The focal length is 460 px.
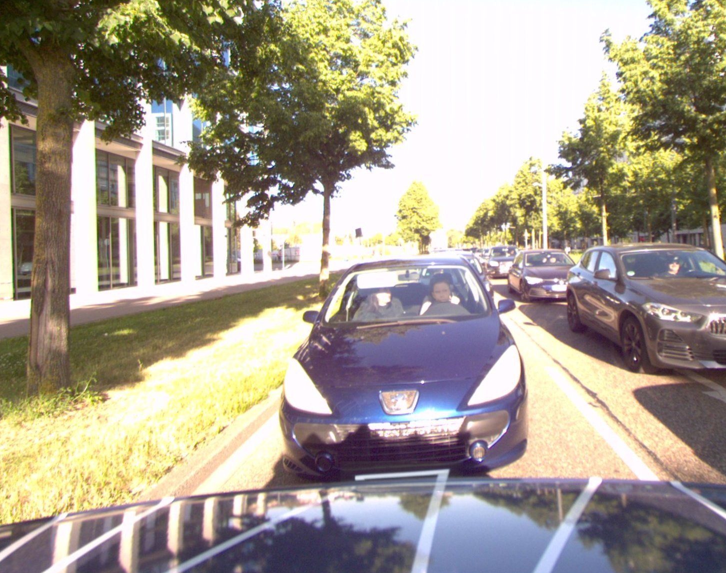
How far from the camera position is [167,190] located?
32031 mm

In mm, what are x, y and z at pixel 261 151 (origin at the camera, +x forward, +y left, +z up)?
(14251, 2913, 4116)

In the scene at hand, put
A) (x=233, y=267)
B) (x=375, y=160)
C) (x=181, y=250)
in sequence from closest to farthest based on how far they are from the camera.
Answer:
(x=375, y=160), (x=181, y=250), (x=233, y=267)

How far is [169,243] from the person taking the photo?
32401 millimetres

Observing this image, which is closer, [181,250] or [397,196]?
[181,250]

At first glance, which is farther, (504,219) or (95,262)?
(504,219)

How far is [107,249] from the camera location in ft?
81.0

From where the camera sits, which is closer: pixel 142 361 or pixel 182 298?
pixel 142 361

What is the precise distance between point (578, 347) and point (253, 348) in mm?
5387

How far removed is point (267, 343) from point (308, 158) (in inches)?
327

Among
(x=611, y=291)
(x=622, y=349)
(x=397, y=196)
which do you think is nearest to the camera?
(x=622, y=349)

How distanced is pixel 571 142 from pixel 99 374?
2205 cm

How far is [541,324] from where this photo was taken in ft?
30.1

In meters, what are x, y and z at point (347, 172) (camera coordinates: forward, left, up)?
(14.74, 0.38, 3.67)

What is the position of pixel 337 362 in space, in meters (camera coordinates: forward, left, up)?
(3.45, 0.15, -0.55)

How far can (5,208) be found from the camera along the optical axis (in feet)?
56.5

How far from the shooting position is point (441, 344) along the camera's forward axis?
3.45m

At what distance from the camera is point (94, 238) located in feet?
68.9

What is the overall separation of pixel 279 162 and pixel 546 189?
2974 cm

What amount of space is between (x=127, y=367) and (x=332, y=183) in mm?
8451

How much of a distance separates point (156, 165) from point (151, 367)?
909 inches

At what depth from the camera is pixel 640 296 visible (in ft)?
16.7

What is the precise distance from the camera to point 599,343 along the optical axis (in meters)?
7.13
